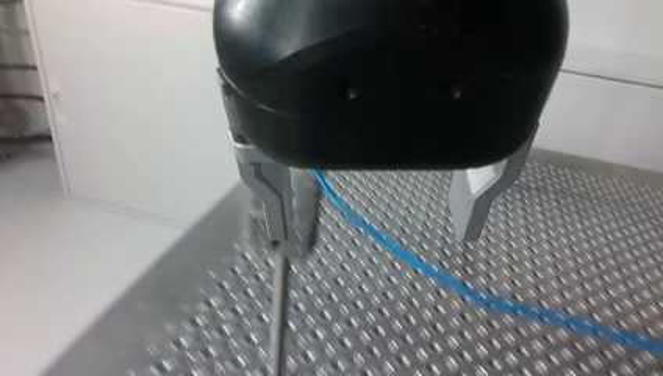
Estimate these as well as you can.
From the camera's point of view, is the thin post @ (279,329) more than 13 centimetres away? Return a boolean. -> True
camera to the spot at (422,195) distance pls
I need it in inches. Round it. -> 21 inches
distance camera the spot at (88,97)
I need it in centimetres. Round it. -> 144 centimetres
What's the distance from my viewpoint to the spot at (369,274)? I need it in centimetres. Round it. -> 40 centimetres
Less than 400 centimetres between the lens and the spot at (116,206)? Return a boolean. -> True
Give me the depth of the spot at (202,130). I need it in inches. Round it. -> 55 inches
